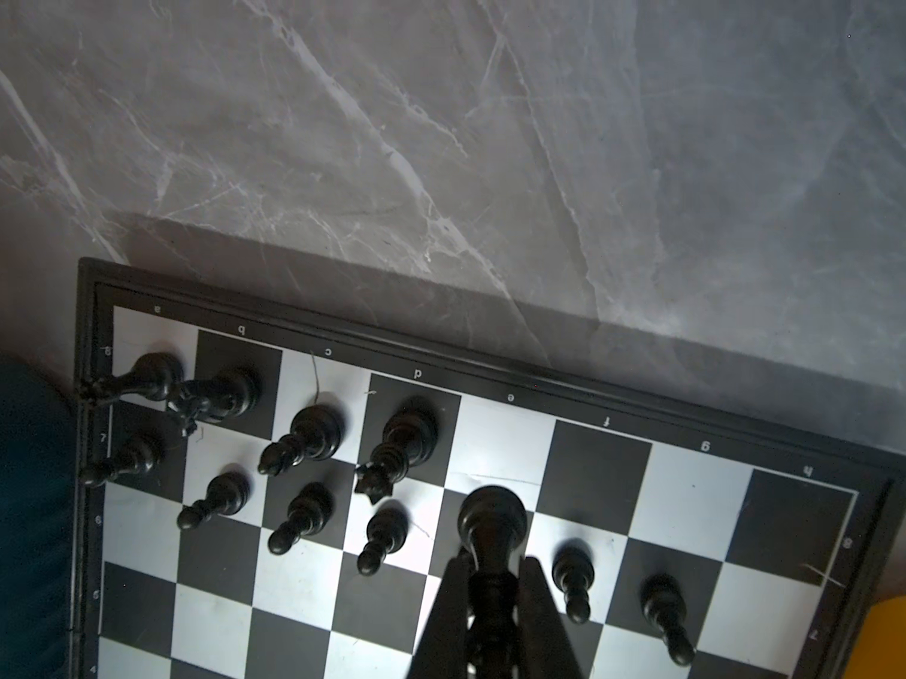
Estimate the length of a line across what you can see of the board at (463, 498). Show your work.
True size ≈ 32.0 cm
Opposite edges: (76, 488), (903, 511)
Size in the image = √((903 - 76)² + (511 - 488)²) = 827 px
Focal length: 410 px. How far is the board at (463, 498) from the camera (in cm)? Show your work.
Distance = focal length × true size / size in the image = 410 × 32.0 / 827 = 15.9 cm
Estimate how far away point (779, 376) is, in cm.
15.7
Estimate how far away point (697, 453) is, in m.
0.14
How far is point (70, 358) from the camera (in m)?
0.19
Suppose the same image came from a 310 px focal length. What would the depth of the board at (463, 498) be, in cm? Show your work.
Distance = focal length × true size / size in the image = 310 × 32.0 / 827 = 12.0 cm
